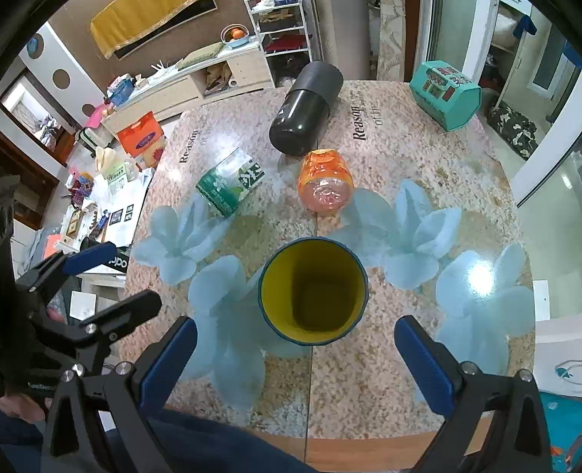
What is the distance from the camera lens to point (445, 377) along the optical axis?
0.057m

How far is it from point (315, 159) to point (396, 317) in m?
0.205

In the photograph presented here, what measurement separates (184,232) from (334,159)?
242mm

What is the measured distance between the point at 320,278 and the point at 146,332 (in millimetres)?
275

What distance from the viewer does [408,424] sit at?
7.19 inches

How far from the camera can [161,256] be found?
0.334 m

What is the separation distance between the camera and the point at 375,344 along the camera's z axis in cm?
23.1

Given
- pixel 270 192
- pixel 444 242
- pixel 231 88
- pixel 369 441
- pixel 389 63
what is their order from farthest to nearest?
pixel 231 88
pixel 389 63
pixel 270 192
pixel 444 242
pixel 369 441

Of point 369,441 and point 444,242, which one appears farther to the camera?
point 444,242

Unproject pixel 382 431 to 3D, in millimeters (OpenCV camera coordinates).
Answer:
(104, 222, 187)

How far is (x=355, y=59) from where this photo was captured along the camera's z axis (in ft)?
4.119

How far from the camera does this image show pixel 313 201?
0.903 ft

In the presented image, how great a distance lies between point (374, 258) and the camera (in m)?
0.268

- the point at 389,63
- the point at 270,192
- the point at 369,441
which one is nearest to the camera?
the point at 369,441

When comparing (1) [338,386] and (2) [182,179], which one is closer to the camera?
(1) [338,386]

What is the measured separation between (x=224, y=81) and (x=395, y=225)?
6.530 ft

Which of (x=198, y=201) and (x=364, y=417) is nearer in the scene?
(x=364, y=417)

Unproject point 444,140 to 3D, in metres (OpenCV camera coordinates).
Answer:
(0.251, -0.162, 0.309)

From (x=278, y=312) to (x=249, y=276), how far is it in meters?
0.115

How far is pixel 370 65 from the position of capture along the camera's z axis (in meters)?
1.361

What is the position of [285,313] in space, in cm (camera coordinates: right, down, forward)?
(-0.5, 6.8, 20.3)

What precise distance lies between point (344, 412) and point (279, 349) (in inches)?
4.26

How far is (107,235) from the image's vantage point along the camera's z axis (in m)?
0.764
